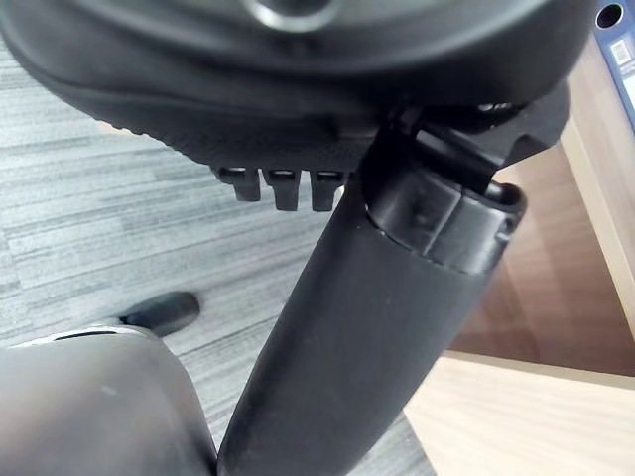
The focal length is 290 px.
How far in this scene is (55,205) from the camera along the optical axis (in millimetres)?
511

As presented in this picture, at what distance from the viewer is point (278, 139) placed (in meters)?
0.06

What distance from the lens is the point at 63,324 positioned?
19.25 inches

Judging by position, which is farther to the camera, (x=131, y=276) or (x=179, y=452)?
(x=131, y=276)

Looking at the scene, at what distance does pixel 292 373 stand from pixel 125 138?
0.68 meters

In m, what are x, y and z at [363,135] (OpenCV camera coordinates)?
(0.007, -0.024, 0.061)

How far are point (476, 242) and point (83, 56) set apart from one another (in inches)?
2.57

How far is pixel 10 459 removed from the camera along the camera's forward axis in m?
0.06

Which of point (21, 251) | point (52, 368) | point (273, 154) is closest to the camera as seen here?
point (273, 154)

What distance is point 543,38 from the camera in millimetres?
40

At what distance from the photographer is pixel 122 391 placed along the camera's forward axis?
10.0 cm

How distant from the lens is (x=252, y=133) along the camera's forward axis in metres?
0.06

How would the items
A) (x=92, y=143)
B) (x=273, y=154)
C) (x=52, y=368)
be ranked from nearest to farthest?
(x=273, y=154) < (x=52, y=368) < (x=92, y=143)

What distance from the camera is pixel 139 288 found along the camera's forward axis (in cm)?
53.5

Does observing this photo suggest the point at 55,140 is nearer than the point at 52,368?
No

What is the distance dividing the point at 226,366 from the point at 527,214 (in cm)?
74.1

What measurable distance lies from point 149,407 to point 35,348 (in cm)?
5.2

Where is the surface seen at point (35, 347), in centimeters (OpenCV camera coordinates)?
(-11.1, 3.6, 11.2)

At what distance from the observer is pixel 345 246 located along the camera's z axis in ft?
0.18

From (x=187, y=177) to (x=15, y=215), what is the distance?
0.28 meters

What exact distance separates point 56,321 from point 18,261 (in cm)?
11.6

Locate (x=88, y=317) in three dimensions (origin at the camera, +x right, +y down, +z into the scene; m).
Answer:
(-0.404, 0.110, 0.502)
